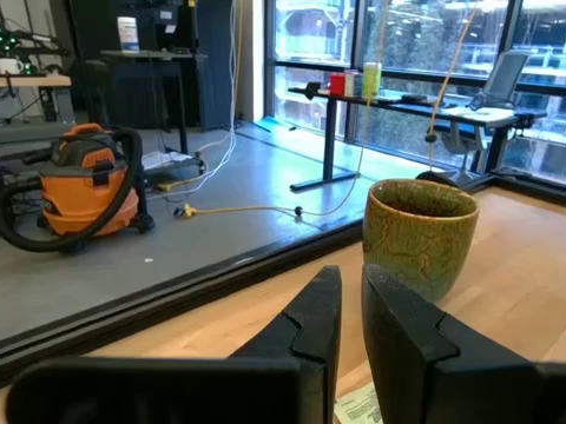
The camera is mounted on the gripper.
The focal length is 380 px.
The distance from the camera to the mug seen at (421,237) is 0.3 m.
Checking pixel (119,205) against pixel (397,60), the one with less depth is pixel (119,205).
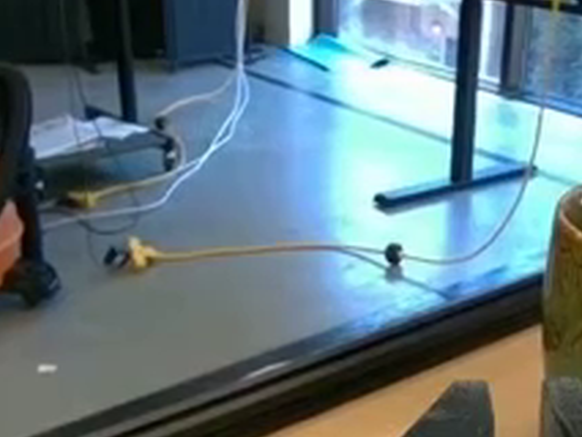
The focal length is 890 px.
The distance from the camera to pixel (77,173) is 3.6 m.
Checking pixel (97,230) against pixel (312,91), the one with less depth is pixel (97,230).
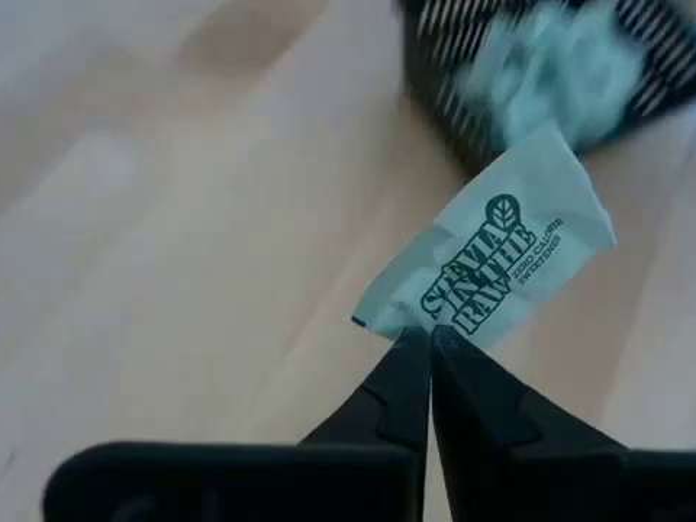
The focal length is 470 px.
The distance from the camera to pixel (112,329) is 0.2 m.
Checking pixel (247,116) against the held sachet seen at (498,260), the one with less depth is the held sachet seen at (498,260).
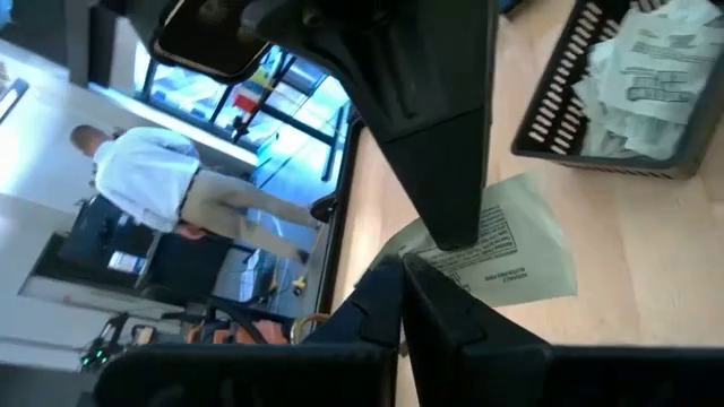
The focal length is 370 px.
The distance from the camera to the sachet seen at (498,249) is 0.1 m.
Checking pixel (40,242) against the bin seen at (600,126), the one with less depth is the bin seen at (600,126).
